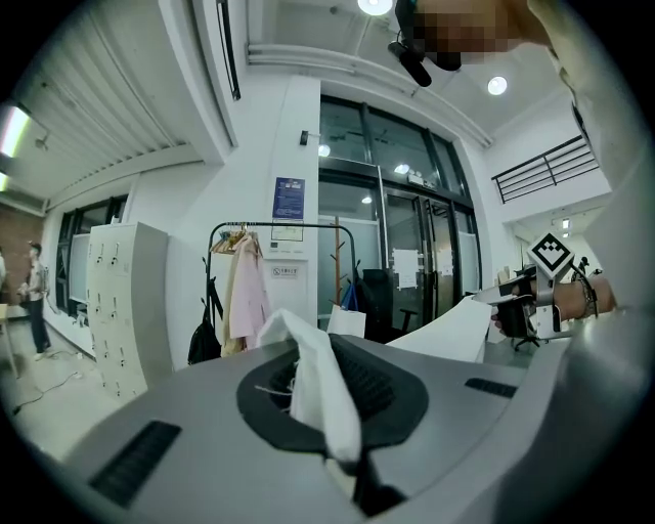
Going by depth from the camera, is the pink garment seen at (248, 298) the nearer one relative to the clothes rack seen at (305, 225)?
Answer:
yes
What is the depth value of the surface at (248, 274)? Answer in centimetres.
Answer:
about 82.2 centimetres
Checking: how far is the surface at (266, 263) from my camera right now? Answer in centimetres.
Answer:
about 141.0 centimetres
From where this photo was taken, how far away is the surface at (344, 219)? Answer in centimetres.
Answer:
about 202.6 centimetres
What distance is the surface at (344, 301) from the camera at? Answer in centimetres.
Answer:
about 112.1 centimetres
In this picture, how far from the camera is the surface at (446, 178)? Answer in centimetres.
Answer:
about 260.0 centimetres
